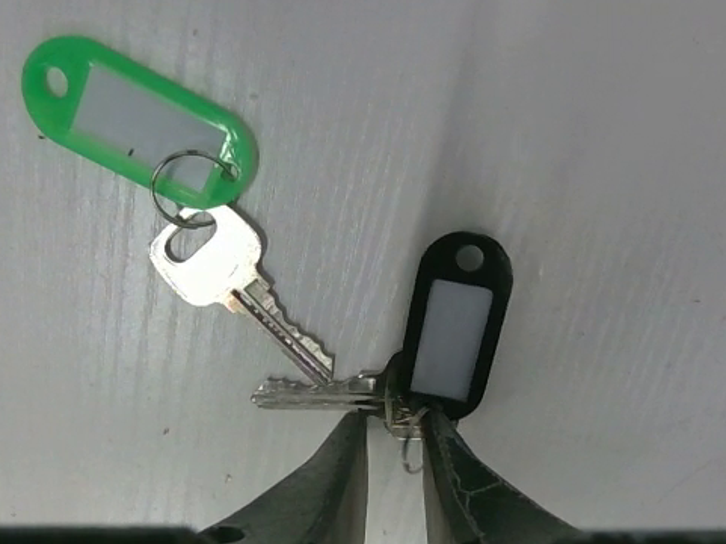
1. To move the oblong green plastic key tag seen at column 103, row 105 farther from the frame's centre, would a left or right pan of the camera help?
Right
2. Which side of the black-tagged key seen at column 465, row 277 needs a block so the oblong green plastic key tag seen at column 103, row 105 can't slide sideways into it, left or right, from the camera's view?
Left
